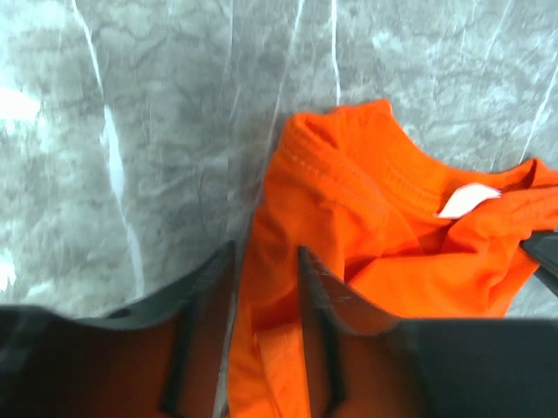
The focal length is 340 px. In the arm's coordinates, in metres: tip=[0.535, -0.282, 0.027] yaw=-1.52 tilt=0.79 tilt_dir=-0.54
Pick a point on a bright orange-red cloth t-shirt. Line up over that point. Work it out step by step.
Bright orange-red cloth t-shirt: at (353, 193)
Where the gripper would land: (264, 251)
Error right in the image ≈ 0.033 m
Error up in the image ≈ 0.026 m
Image right, in the arm's axes = (cos(yaw), sin(yaw)) = (cos(-1.52), sin(-1.52)) = (0.051, -0.999)
Image up, in the arm's axes = (-sin(yaw), cos(yaw)) = (0.999, 0.051)
Move = error right * image right + error up * image up = 0.033 * (0.051, -0.999) + 0.026 * (0.999, 0.051) = (0.028, -0.032) m
New position = tip + move = (0.535, -0.282) + (0.028, -0.032) = (0.563, -0.314) m
Length of the move = sqrt(0.028^2 + (-0.032)^2) = 0.043 m
Lined up to begin with (within 0.02 m)? 0.043 >= 0.02, so no
